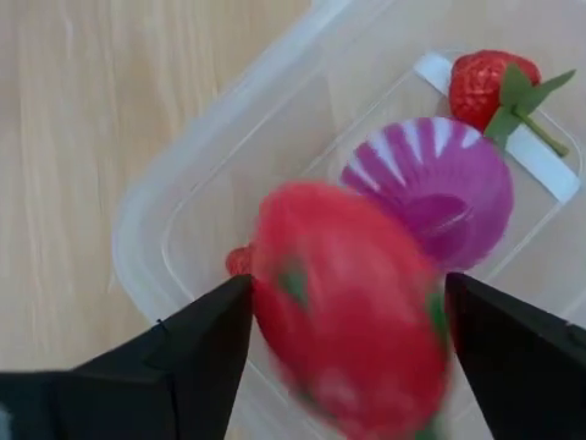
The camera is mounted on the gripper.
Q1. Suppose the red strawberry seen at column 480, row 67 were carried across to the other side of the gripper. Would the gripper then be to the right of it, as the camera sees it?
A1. Yes.

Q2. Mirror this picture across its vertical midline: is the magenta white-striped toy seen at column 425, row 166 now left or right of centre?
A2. Left.

